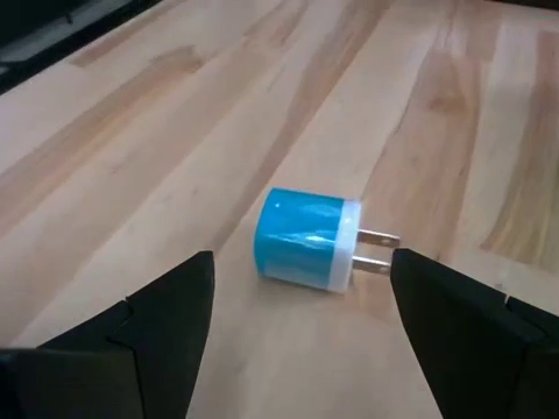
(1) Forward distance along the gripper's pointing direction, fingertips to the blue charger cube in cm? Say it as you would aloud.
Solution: two centimetres
